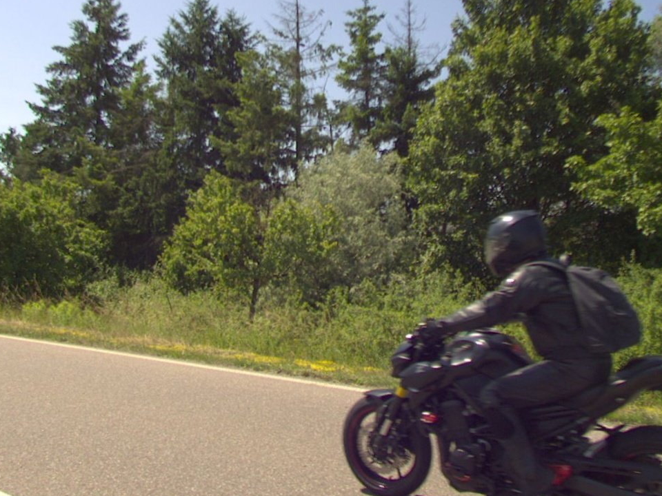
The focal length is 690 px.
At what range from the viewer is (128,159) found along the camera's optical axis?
97.8ft

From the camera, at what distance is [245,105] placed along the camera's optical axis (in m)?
26.4

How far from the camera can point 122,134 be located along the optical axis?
31.1 metres

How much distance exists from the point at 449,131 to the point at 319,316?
4.92m

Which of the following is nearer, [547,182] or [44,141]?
[547,182]

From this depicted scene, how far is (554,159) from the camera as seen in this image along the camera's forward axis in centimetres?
1418

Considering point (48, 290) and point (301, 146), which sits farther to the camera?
point (301, 146)

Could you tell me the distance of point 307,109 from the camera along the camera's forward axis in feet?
87.4

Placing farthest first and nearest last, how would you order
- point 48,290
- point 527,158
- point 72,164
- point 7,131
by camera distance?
1. point 7,131
2. point 72,164
3. point 48,290
4. point 527,158

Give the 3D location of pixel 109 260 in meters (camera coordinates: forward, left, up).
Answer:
(28.91, 9.54, -0.51)

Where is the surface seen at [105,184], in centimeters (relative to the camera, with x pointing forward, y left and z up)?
(2791, 944, 259)

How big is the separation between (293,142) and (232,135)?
2.34 meters

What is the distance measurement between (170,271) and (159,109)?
645cm

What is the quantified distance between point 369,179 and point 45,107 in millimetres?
22968

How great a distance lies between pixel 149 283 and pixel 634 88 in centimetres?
1781

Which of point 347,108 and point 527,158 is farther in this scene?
point 347,108

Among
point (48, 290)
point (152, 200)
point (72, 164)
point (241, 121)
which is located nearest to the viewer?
point (48, 290)

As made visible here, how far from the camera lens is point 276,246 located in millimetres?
17696

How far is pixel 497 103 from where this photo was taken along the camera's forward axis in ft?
46.3

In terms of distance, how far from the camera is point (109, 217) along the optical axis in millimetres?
30910

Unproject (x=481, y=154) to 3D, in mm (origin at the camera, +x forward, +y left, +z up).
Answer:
(14521, -3062, 1873)

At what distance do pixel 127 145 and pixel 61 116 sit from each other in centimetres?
522

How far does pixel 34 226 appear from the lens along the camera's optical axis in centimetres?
2023
